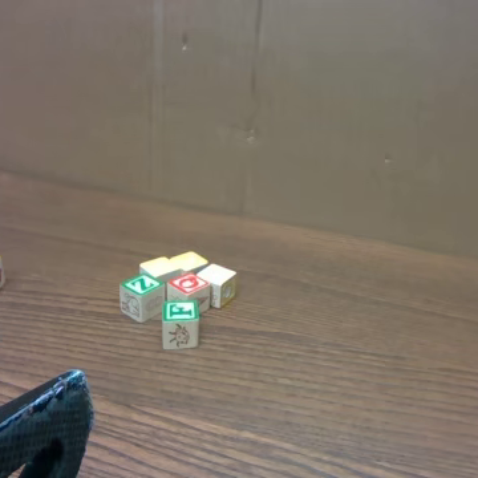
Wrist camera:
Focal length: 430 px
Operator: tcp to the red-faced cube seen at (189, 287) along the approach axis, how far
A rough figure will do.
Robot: About 28 cm.
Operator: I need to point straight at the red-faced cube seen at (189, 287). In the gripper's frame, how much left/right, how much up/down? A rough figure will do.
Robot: Shift 10 cm left and 14 cm down.
